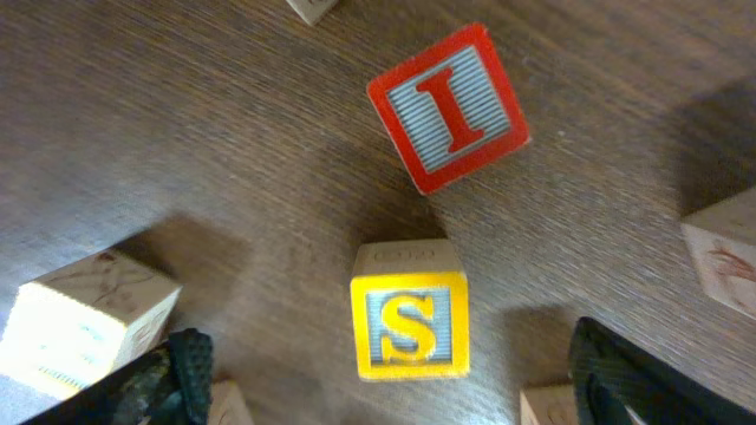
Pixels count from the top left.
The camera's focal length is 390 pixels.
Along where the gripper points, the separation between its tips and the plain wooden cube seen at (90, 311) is 1.2 cm.
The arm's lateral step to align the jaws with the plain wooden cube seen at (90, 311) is 8.0 cm left.
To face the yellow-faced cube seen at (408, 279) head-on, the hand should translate 0.9 cm right and 1.2 cm up.
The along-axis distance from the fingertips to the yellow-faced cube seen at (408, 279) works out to 1.2 cm.
